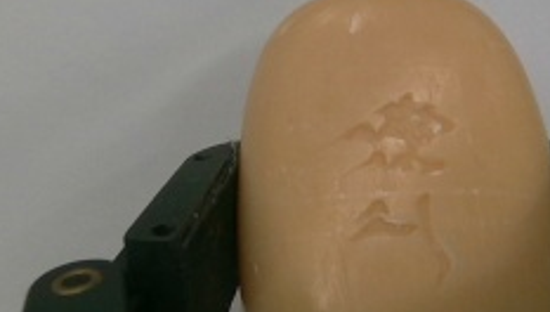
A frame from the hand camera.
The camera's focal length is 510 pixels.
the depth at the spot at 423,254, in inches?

2.8in

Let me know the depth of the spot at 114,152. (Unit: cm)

15.3cm

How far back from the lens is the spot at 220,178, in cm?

8.7cm

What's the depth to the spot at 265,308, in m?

0.077m

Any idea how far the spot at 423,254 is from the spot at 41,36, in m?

0.147m

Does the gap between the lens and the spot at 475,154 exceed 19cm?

no

